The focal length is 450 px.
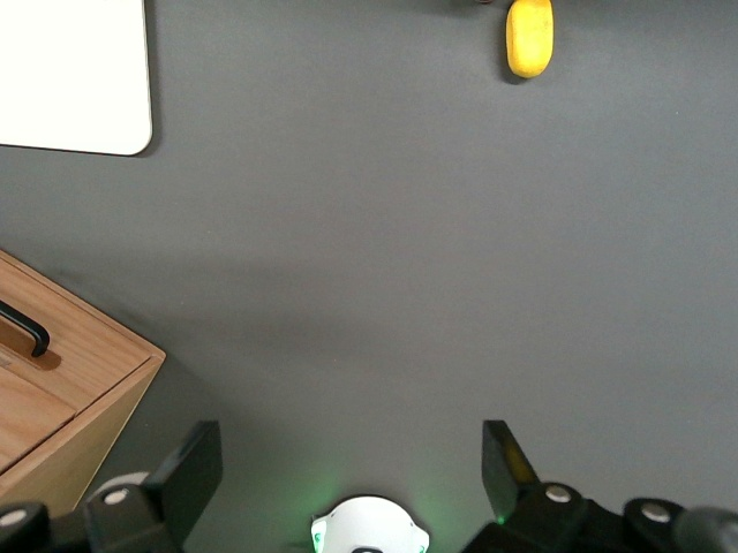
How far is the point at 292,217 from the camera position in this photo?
1.873 ft

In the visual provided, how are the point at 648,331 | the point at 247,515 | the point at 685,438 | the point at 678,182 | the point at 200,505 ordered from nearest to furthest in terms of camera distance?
the point at 200,505 → the point at 678,182 → the point at 648,331 → the point at 685,438 → the point at 247,515

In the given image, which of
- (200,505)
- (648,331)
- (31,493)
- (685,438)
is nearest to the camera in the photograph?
(200,505)

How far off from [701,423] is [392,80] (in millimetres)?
642

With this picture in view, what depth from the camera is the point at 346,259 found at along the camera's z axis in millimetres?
585

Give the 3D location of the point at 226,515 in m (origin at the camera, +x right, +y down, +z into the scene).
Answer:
(-0.241, 0.389, 0.718)

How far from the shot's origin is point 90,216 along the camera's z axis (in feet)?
1.91

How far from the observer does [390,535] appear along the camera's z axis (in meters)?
0.65

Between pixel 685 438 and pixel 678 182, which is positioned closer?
pixel 678 182

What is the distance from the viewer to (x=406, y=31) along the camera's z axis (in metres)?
0.50

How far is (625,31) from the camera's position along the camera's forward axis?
0.49 m

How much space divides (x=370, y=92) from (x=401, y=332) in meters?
0.31

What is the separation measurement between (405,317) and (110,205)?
16.37 inches

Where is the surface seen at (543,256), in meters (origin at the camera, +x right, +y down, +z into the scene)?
(0.218, -0.027, 0.572)

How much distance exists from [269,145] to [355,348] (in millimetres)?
291

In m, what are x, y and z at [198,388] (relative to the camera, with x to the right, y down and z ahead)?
(-0.258, 0.165, 0.652)

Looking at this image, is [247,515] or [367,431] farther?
[247,515]

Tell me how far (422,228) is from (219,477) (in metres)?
0.46

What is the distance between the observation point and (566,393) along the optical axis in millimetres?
628

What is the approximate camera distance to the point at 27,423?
443 millimetres

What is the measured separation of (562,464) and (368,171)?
51.8 centimetres

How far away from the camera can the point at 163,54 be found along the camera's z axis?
52.1 centimetres

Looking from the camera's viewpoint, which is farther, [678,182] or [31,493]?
[678,182]
